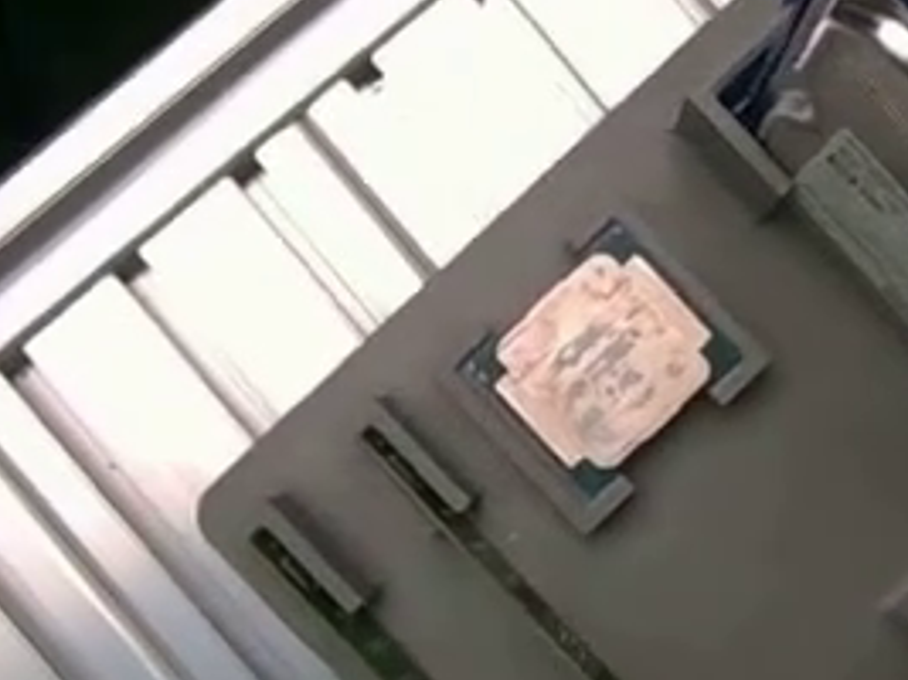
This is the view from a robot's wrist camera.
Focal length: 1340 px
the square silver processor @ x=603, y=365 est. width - 49 millimetres
